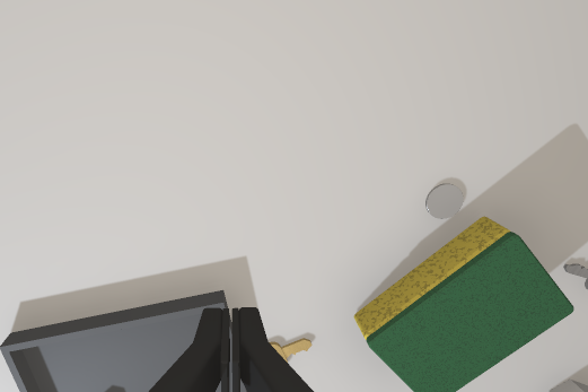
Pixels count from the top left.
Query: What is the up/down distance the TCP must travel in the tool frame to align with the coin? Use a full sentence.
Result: For the arm to point straight at the coin, its up/down shift in the gripper's own frame is 1 inch up.
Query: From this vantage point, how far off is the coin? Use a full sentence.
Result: Relative to the camera, the coin sits at a depth of 9 inches.
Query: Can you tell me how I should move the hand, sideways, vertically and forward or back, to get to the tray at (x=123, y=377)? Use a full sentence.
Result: Getting the fingertips onto the tray requires moving 3 inches to the left, 3 inches down and 3 inches forward.
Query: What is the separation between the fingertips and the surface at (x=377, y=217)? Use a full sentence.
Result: The straight-line distance between the gripper tips and the surface at (x=377, y=217) is 5 inches.
